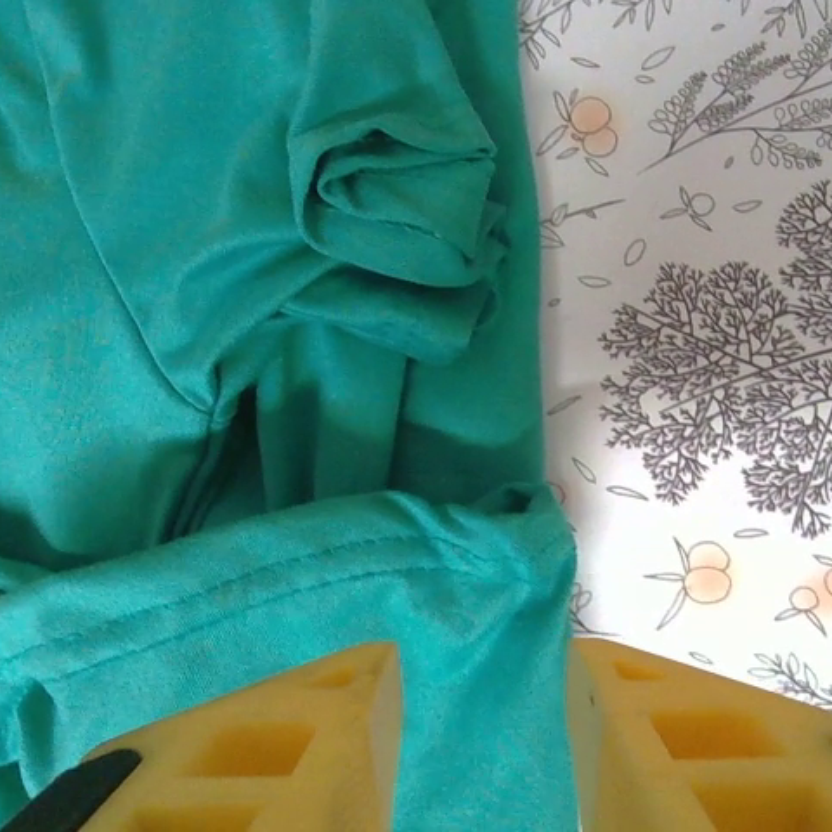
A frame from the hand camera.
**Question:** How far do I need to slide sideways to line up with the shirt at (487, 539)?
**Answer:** Should be 2mm right.

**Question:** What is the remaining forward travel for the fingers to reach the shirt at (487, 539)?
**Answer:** Looks like 48mm.

